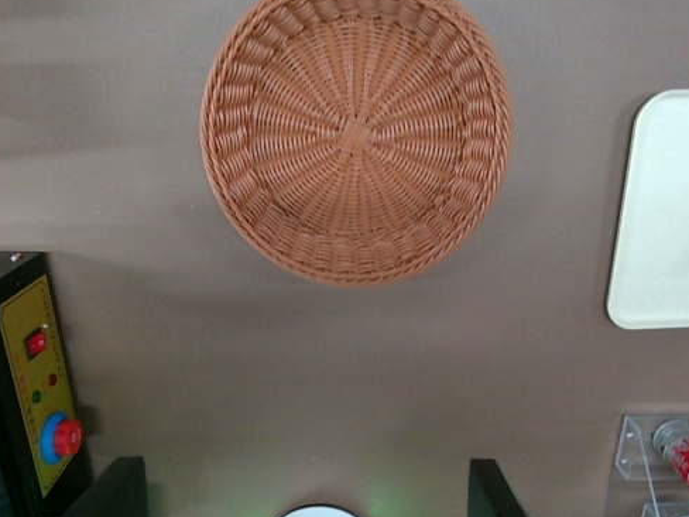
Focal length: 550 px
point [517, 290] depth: 24.8 inches
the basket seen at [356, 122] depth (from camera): 22.0 inches
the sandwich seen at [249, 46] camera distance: not in frame
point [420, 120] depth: 21.9 inches
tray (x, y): [686, 215]
